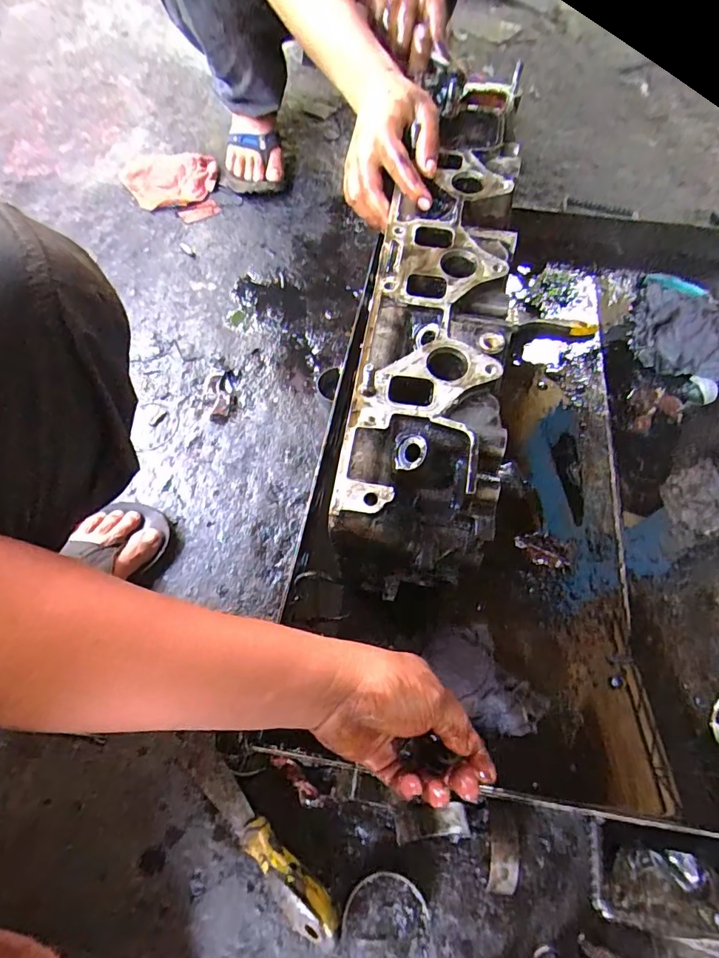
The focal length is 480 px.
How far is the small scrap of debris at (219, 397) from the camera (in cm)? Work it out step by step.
Edge pixels: (222, 371), (219, 424)
Actual span ≈ 7.3 cm
Span in pixels = √((222 − 219)² + (424 − 371)²) = 53 px
Distance = focal length × actual span ÷ span in pixels = 480 × 7.3 ÷ 53 = 66.1 cm
